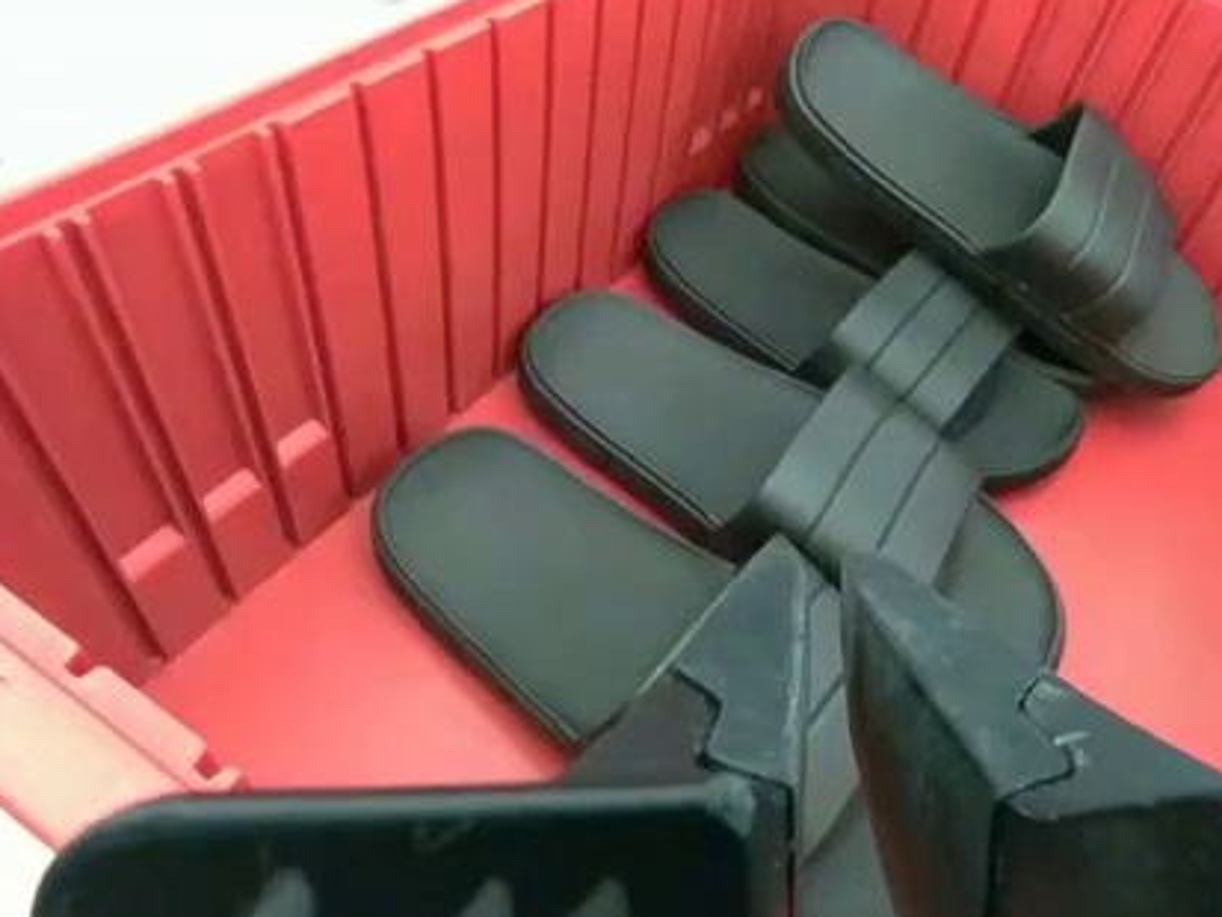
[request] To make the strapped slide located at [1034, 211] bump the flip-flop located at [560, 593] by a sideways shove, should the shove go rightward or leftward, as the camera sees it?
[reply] leftward
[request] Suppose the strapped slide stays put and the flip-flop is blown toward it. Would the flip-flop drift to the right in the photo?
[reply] yes
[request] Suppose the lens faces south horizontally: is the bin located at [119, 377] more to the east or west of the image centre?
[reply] east
